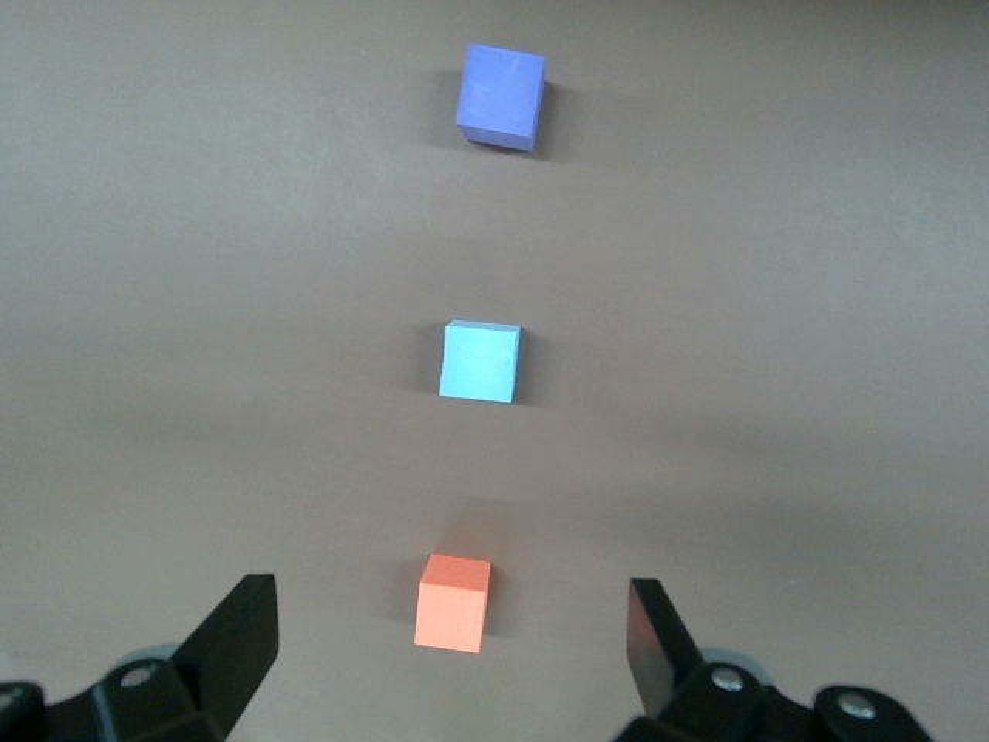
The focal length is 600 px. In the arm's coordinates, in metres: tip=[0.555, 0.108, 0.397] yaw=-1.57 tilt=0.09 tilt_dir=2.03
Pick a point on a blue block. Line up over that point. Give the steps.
Blue block: at (502, 78)
Where the gripper would land: (513, 382)
Offset right in the picture ≈ -0.007 m
Offset up in the picture ≈ 0.238 m
Picture right, in the arm's axes = (cos(yaw), sin(yaw)) = (cos(-1.57), sin(-1.57)) = (0.001, -1.000)
Picture up, in the arm's axes = (-sin(yaw), cos(yaw)) = (1.000, 0.001)
Move = offset right × picture right + offset up × picture up = -0.007 × (0.001, -1.000) + 0.238 × (1.000, 0.001) = (0.238, 0.007) m
New position = tip + move = (0.555, 0.108) + (0.238, 0.007) = (0.793, 0.115) m
Length of the move = √(0.238² + 0.007²) = 0.238 m
Lined up before moving (within 0.02 m)? 0.238 ≥ 0.02, so no
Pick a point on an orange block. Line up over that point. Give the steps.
Orange block: at (455, 583)
Where the gripper would land: (513, 382)
Offset right in the picture ≈ -0.055 m
Offset up in the picture ≈ -0.191 m
Picture right, in the arm's axes = (cos(yaw), sin(yaw)) = (cos(-1.57), sin(-1.57)) = (0.001, -1.000)
Picture up, in the arm's axes = (-sin(yaw), cos(yaw)) = (1.000, 0.001)
Move = offset right × picture right + offset up × picture up = -0.055 × (0.001, -1.000) + (-0.191) × (1.000, 0.001) = (-0.191, 0.055) m
New position = tip + move = (0.555, 0.108) + (-0.191, 0.055) = (0.364, 0.163) m
Length of the move = √((-0.191)² + 0.055²) = 0.199 m
Lined up before moving (within 0.02 m)? 0.199 ≥ 0.02, so no
